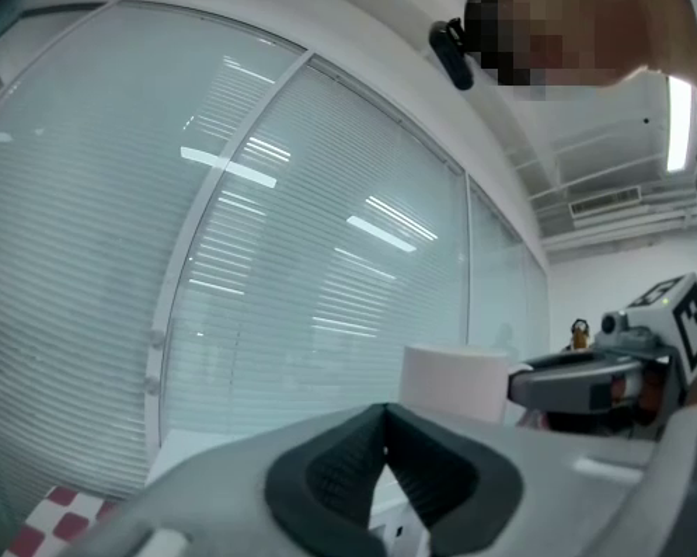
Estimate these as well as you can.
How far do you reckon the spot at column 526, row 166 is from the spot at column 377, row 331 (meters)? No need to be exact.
~3.13 meters
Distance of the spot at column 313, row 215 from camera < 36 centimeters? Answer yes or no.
no
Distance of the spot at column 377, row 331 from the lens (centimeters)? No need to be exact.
It's about 71 centimeters away.
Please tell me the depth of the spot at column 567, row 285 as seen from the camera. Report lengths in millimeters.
Around 2147 millimeters.
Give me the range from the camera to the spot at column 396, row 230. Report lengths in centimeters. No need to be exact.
Roughly 85 centimeters.
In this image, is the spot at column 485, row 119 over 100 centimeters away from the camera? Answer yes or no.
yes
